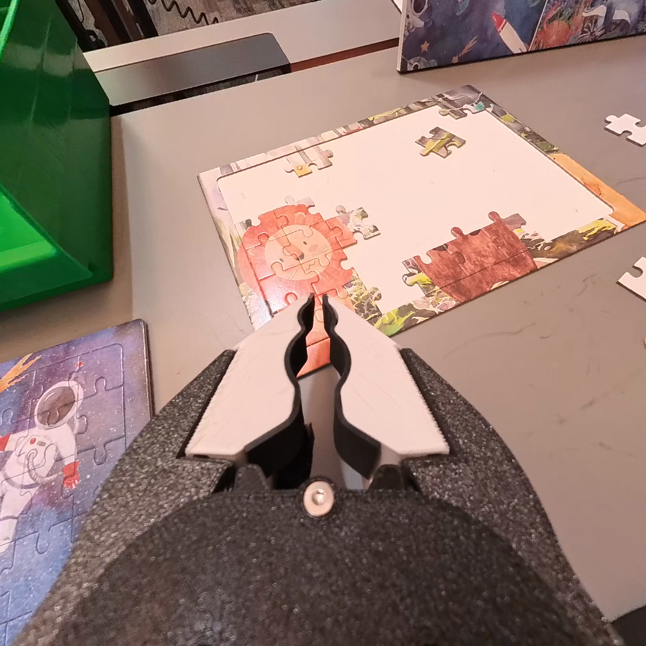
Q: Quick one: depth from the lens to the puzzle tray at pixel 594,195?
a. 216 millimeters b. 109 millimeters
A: a
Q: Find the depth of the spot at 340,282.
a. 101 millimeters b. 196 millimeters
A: b
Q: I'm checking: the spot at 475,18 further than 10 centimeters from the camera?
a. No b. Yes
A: b
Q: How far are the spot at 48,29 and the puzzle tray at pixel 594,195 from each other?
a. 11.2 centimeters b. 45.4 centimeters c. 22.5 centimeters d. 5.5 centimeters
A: b
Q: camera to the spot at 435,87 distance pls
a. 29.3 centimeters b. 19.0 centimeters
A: a
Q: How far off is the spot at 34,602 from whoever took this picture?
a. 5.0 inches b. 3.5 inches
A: a
